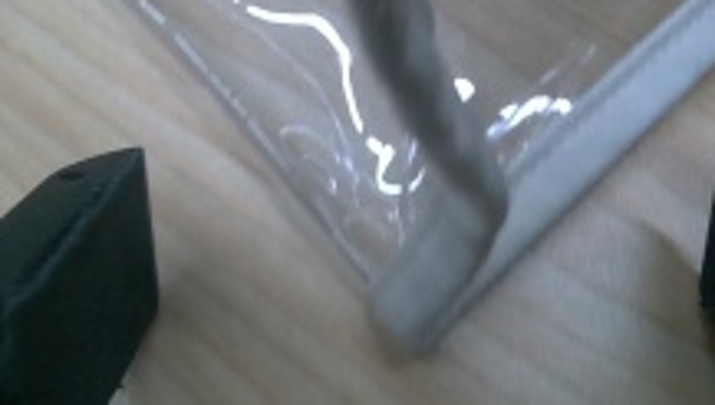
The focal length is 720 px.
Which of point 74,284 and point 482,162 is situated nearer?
point 74,284

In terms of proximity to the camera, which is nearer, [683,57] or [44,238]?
[44,238]

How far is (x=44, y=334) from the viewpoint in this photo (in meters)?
0.065

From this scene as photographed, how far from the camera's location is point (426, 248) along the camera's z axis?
0.107m

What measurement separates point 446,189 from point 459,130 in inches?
0.42

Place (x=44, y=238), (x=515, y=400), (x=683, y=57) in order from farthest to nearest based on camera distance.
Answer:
(x=683, y=57) → (x=515, y=400) → (x=44, y=238)

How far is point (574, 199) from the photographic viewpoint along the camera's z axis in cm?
11.0

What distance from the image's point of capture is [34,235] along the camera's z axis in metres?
0.070

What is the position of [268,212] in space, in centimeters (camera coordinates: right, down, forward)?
(-1.3, 0.1, 10.9)

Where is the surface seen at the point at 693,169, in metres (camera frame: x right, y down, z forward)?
(0.053, -0.005, 0.111)

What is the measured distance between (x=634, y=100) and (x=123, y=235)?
0.270ft

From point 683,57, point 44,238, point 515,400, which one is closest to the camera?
point 44,238

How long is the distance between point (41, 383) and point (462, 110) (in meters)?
0.075

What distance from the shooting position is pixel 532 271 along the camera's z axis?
0.105m

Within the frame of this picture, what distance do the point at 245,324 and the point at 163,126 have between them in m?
0.035

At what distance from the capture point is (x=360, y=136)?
11.4cm

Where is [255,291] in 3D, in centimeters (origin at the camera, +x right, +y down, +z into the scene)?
(-1.5, 1.3, 10.4)

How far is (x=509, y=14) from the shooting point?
0.123m

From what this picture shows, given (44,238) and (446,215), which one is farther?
(446,215)

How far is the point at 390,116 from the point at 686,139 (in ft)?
0.157

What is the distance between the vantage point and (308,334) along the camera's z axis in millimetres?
102

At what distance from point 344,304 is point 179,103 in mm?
43

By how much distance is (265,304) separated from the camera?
0.104 metres
